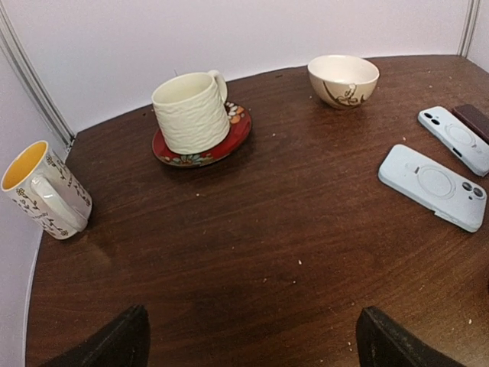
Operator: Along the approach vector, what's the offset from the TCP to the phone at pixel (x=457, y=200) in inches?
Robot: 6.2 in
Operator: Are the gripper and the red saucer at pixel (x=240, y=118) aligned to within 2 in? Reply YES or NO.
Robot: YES
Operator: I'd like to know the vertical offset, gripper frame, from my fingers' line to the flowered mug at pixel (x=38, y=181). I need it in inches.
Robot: up: 0.2 in
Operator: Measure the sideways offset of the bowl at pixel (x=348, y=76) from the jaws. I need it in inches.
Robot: right: 6.6 in
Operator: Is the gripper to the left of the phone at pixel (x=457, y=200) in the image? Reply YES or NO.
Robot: YES
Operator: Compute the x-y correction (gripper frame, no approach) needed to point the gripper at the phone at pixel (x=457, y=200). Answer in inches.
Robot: right: 9.7 in / down: 1.0 in
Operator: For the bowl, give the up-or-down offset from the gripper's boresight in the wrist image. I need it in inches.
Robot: up: 4.1 in
